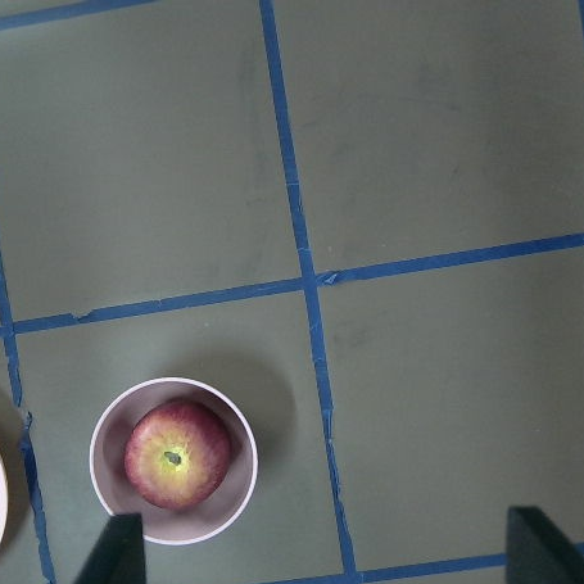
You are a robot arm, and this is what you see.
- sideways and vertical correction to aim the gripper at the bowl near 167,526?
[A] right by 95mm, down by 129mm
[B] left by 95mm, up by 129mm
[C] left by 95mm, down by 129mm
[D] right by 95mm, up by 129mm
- C
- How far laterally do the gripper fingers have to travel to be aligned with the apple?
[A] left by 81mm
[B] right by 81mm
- A
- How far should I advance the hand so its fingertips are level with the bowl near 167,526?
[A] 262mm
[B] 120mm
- A
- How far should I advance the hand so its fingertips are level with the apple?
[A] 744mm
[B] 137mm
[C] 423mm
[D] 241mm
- D
